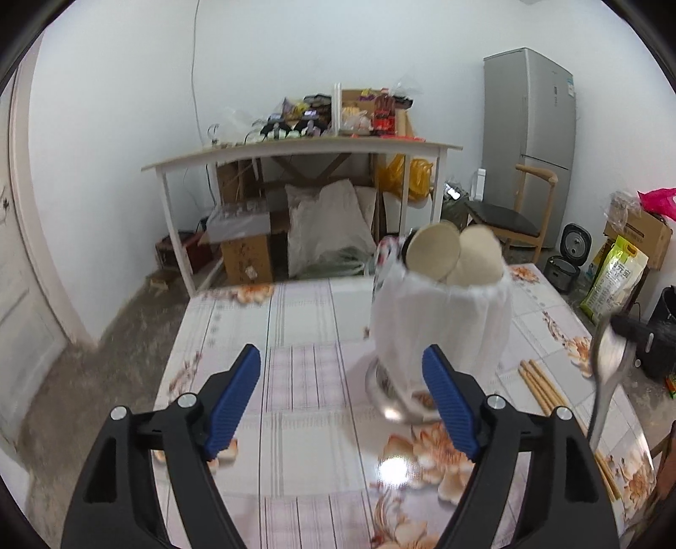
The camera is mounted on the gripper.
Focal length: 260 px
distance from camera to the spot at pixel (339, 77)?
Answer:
1.56m
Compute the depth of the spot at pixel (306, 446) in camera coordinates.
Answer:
0.22m
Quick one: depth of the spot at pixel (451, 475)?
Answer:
0.18m
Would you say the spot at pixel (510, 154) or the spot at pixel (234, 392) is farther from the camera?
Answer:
the spot at pixel (510, 154)
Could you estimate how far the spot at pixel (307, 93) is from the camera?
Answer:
1.63m
